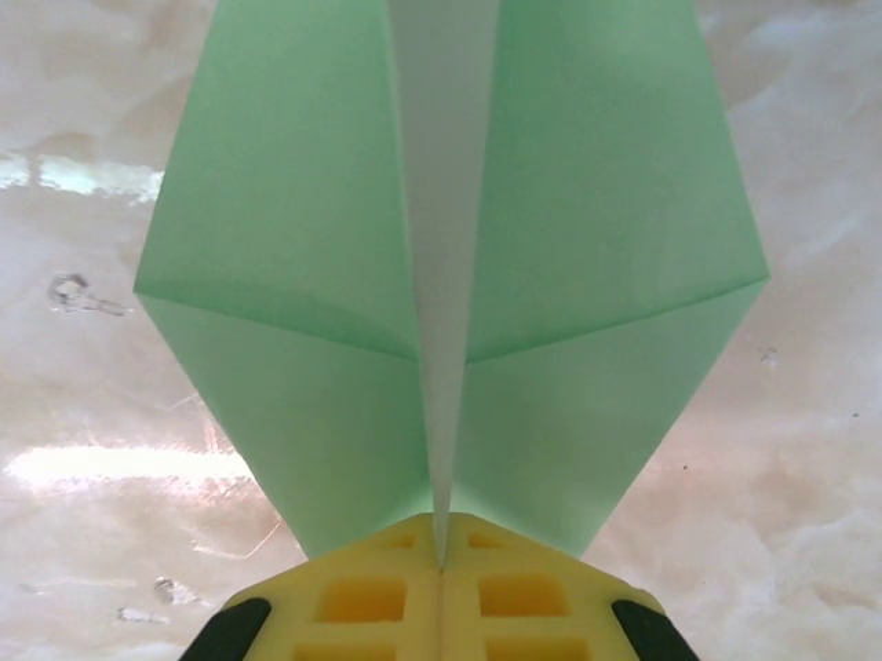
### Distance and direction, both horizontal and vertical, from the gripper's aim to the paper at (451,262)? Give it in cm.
right by 0.1, up by 4.2

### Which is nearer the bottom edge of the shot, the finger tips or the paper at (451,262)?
the finger tips

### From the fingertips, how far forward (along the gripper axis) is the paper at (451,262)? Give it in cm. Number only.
2.4

